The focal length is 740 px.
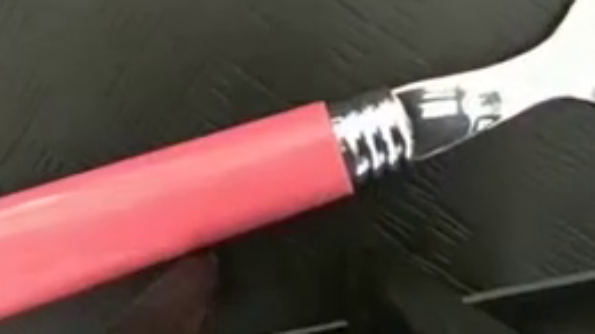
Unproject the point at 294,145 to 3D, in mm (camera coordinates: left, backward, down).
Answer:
(1, -92, -3)

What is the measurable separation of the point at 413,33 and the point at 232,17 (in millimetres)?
24

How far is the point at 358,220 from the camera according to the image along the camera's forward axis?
0.102 metres

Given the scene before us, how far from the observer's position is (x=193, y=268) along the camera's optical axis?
95 mm

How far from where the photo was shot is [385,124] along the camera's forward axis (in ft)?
0.300

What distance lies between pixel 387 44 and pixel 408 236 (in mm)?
26

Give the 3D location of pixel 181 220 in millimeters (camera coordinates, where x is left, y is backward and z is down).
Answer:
(15, -93, 7)

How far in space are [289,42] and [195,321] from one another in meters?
0.042

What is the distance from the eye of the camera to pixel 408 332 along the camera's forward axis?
0.082m

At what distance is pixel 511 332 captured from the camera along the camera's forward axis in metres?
0.080

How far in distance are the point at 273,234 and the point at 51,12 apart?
1.73 inches

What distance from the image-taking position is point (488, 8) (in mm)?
103

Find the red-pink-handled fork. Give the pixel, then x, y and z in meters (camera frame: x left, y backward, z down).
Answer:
(156, 229), at (0.018, -0.093, 0.008)

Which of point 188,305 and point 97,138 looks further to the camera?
point 97,138

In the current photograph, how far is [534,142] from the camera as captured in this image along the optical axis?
0.330 feet

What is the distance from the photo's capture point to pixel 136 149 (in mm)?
105
